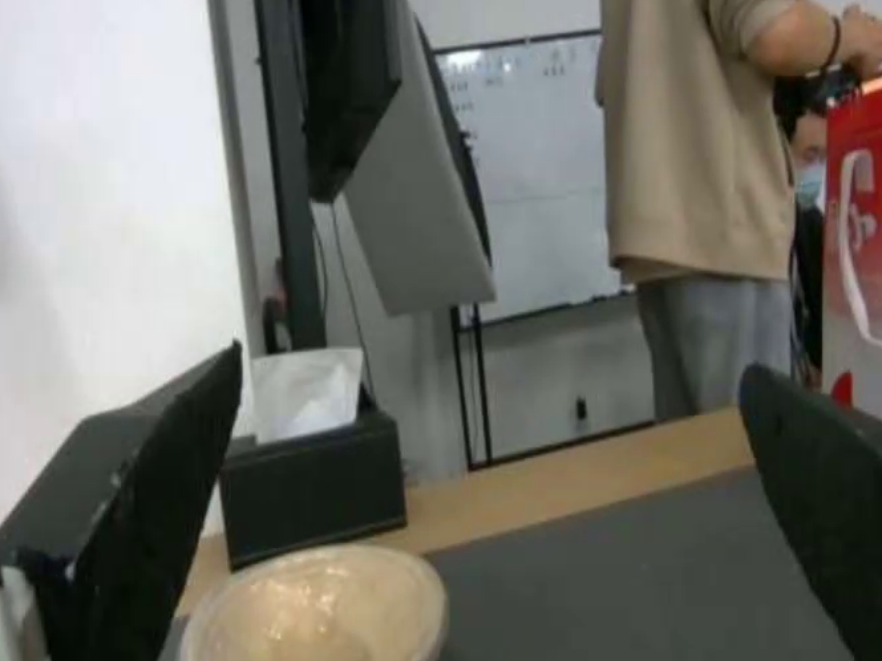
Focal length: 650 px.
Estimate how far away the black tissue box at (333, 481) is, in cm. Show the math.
Actual size ≈ 19.4 cm
Edges: (223, 509), (401, 465)
Size in the image = sqrt((401 - 223)^2 + (509 - 465)^2) = 183 px
Distance from the camera = focal length * actual size / size in the image = 650 * 19.4 / 183 = 68.9 cm
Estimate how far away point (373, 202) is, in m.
2.065
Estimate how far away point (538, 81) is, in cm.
294.3
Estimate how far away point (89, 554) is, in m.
0.077
